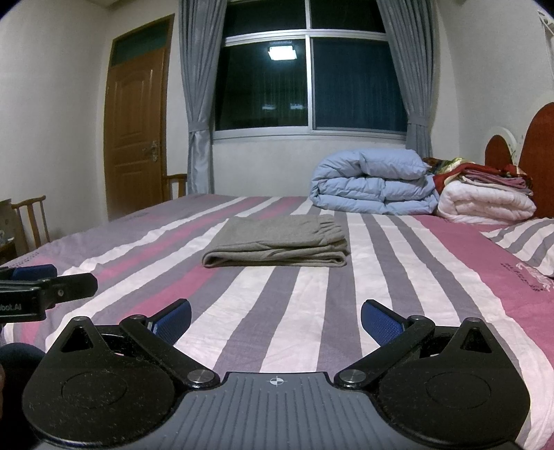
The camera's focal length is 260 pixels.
closer: point (232, 347) or point (70, 160):
point (232, 347)
depth to the striped bed located at (433, 276) (cm):
45.2
measured depth of point (446, 68) (cm):
140.9
